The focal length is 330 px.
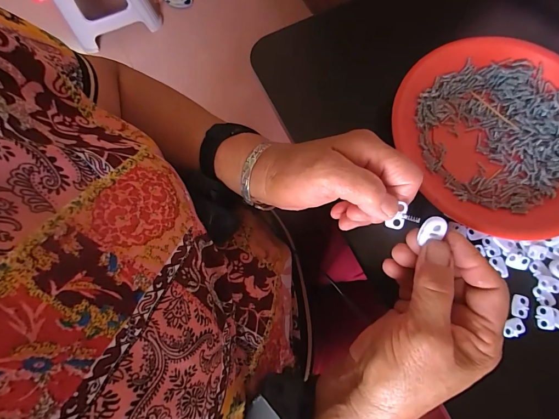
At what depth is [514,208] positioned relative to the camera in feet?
0.947

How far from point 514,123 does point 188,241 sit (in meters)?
0.316

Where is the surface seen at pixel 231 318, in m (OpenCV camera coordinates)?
(-0.037, 0.084, 0.255)

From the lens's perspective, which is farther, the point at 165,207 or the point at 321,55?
the point at 321,55

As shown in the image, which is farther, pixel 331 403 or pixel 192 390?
pixel 331 403

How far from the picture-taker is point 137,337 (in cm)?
18.0

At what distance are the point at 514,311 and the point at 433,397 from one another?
0.139m

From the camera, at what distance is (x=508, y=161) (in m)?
0.302

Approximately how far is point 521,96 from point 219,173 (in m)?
0.299

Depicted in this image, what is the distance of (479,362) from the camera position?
0.617 feet

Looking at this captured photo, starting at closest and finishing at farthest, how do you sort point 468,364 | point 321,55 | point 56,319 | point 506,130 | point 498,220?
point 56,319 < point 468,364 < point 498,220 < point 506,130 < point 321,55

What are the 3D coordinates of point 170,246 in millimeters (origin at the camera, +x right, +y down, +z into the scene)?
(-69, 24, 213)

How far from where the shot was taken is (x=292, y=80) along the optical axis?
20.25 inches

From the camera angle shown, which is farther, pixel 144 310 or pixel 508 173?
pixel 508 173

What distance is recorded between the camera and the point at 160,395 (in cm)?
17.9

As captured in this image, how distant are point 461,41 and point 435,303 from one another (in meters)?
0.266

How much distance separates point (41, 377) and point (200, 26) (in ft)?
4.693

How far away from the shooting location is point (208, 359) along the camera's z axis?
20.7 centimetres

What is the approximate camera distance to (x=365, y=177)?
20.1 cm

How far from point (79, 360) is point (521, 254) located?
0.330 meters

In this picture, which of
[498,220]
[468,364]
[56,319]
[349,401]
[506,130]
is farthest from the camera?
[506,130]

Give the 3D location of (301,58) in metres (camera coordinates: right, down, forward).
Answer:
(0.034, -0.220, 0.481)

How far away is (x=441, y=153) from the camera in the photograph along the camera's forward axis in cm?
31.0
